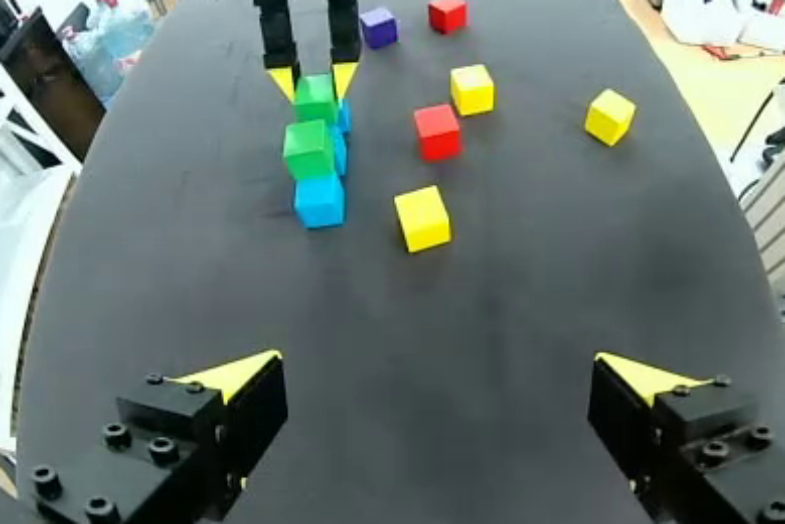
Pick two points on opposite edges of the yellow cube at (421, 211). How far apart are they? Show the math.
True span: about 4.0 cm
Edge pixels: (415, 190), (432, 246)
Span in the image = sqrt((432 - 415)^2 + (246 - 190)^2) = 59 px
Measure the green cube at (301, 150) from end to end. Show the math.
True span: about 3.6 cm
Edge pixels: (283, 154), (333, 146)
Span in the image = sqrt((333 - 283)^2 + (154 - 146)^2) = 51 px
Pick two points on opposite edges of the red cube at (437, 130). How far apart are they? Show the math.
True span: about 4.0 cm
Edge pixels: (433, 108), (443, 158)
Span in the image = sqrt((443 - 433)^2 + (158 - 108)^2) = 51 px
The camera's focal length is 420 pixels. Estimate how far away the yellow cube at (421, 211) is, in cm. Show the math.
Depth = focal length * true span / span in the image = 420 * 4.0 / 59 = 28.5 cm
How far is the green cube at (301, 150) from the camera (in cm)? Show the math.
Depth = focal length * true span / span in the image = 420 * 3.6 / 51 = 29.6 cm
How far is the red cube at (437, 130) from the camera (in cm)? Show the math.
Depth = focal length * true span / span in the image = 420 * 4.0 / 51 = 32.9 cm
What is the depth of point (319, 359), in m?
0.263
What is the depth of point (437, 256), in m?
0.300
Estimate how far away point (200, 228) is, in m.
0.325
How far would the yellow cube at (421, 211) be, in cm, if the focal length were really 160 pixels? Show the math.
Depth = focal length * true span / span in the image = 160 * 4.0 / 59 = 10.8 cm
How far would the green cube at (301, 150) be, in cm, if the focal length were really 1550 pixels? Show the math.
Depth = focal length * true span / span in the image = 1550 * 3.6 / 51 = 109.4 cm
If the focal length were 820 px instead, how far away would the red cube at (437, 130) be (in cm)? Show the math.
Depth = focal length * true span / span in the image = 820 * 4.0 / 51 = 64.3 cm
